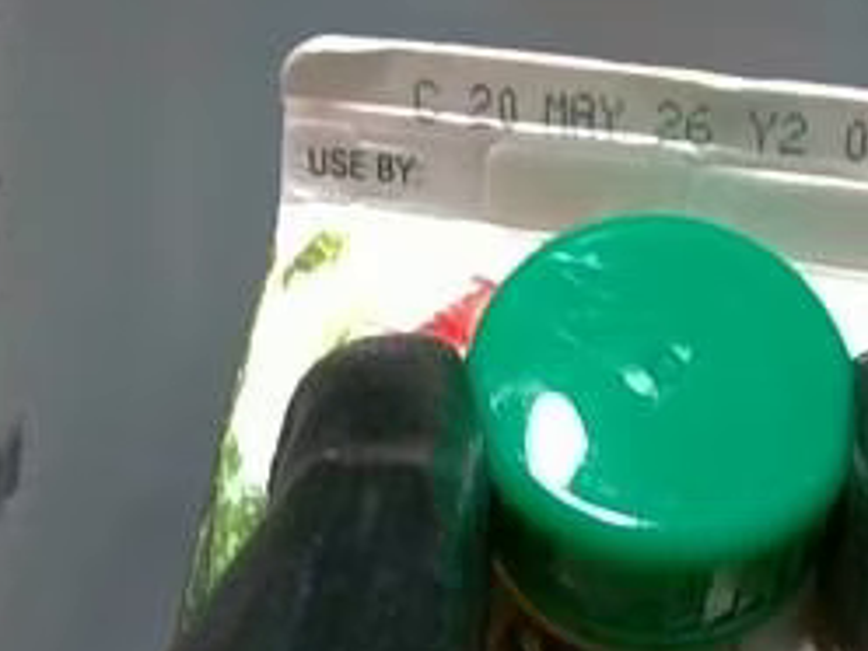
1. Should the camera swing left or right to carry the Peel Fresh apple-aloe juice carton near column 659, row 257 away from the centre of the view?
[A] left
[B] right
A
2. After a left-right mirror of this image, would the green cap near column 659, row 369 sit in the right or left half?
[A] left
[B] right
A
3. If you pull the green cap near column 659, row 369 toward the centre of the photo, on which side of it are you, right or left?
[A] right
[B] left
B
